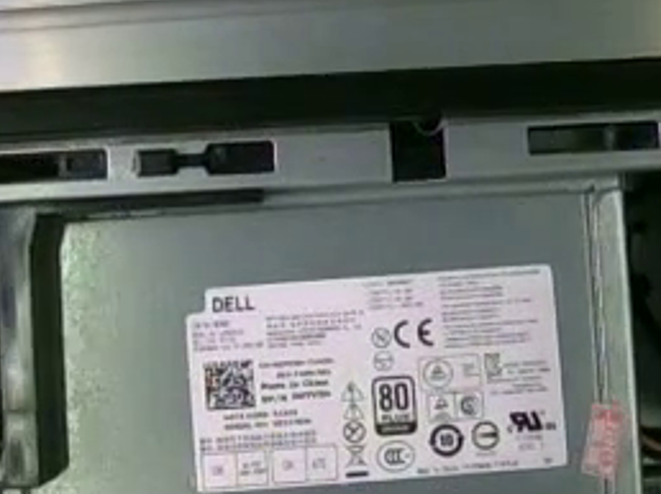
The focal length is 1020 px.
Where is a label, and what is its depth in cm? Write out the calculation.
Pixel: (370, 380)
Endpoints: (189, 392), (560, 366)
Size in pixels = √((560 − 189)² + (392 − 366)²) = 372 px
Actual size ≈ 7.8 cm
Depth = focal length × actual size ÷ size in pixels = 1020 × 7.8 ÷ 372 = 21.4 cm
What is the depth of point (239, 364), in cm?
21.1
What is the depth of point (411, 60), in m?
0.376
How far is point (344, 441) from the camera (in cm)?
21.1
